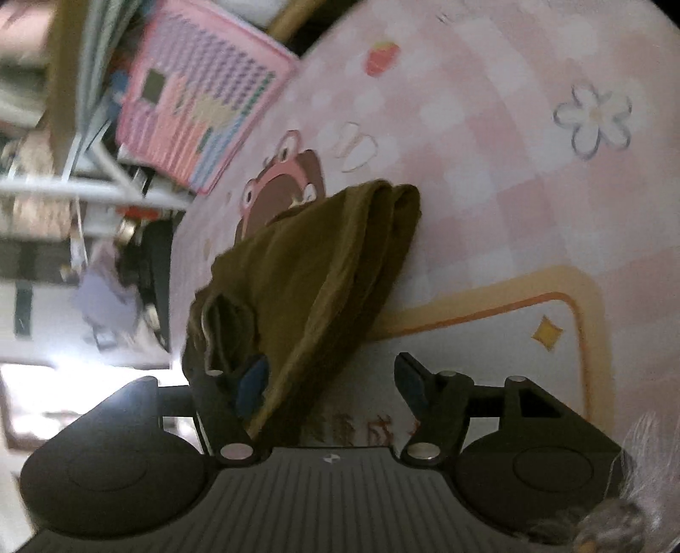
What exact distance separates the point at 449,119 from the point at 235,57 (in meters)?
0.293

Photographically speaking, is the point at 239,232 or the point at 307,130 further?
the point at 239,232

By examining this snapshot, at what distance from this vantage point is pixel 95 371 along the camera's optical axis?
7.288ft

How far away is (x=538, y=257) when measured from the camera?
12.3cm

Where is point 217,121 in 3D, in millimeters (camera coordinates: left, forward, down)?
(158, 390, -230)

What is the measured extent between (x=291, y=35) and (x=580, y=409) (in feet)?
1.413

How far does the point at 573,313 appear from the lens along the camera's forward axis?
0.354 feet

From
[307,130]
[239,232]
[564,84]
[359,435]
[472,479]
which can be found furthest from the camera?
[239,232]

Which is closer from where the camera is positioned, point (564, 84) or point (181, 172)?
point (564, 84)

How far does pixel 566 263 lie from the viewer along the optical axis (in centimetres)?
11.2

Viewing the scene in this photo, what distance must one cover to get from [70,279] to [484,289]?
2.842 m

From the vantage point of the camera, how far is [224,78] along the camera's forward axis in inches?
12.97

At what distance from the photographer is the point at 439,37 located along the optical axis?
16.2 centimetres

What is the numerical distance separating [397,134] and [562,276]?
139 mm

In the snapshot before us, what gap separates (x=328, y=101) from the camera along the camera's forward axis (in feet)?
0.851

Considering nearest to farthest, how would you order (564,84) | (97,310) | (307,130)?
(564,84)
(307,130)
(97,310)

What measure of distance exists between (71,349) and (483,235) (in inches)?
119.58

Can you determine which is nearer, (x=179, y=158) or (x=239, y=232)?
(x=239, y=232)

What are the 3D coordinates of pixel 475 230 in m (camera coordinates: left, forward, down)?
(-0.076, 0.150, -0.028)

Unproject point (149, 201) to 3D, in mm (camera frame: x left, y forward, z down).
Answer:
(391, 600, -181)

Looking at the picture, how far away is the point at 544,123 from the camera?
0.116 meters

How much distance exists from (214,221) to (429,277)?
1.330 ft

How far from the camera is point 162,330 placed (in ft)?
2.452
